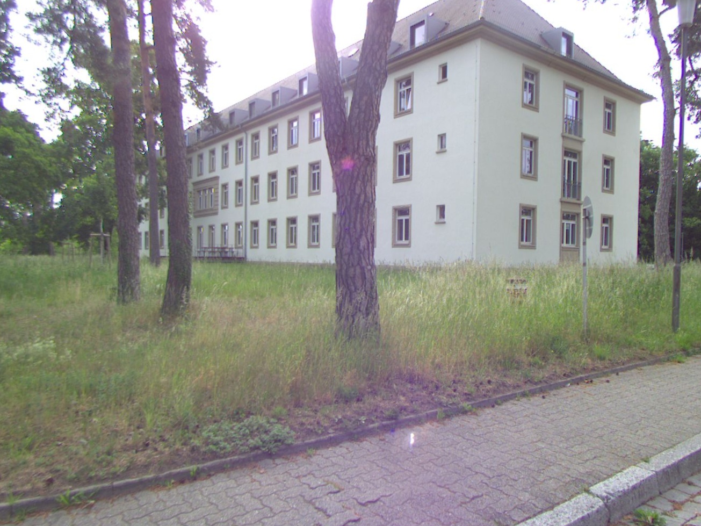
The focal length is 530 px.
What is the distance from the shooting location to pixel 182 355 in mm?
5992

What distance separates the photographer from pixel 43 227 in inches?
1937

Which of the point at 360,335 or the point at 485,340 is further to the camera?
the point at 485,340

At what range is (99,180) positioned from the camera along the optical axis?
46691 mm

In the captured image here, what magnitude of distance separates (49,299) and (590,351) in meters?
12.8

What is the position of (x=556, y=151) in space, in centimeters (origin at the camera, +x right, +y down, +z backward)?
(1130, -588, -2925)

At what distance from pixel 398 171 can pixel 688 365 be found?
24002mm

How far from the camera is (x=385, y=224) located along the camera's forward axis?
3061 cm

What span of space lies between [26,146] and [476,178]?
38.6 metres

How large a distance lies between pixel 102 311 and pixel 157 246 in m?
57.1

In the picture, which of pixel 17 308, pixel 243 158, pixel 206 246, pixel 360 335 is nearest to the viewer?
pixel 360 335

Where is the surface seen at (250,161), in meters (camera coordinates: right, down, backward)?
(-8.22, -8.01, -44.07)

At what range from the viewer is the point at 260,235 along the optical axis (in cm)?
4280

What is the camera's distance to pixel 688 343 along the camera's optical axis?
7879 millimetres

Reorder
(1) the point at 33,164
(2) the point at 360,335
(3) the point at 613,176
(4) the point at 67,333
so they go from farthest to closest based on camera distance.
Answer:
1. (1) the point at 33,164
2. (3) the point at 613,176
3. (4) the point at 67,333
4. (2) the point at 360,335

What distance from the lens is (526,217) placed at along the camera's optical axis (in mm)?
27934

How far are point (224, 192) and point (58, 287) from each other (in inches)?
1336

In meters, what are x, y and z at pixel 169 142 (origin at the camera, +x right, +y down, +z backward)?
(-3.09, -1.98, -9.16)

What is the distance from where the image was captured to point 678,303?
8.46m

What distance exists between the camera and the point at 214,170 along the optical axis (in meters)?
50.0

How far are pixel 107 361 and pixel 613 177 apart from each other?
112ft

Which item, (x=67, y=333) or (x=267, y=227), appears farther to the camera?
(x=267, y=227)

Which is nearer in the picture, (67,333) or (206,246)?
(67,333)
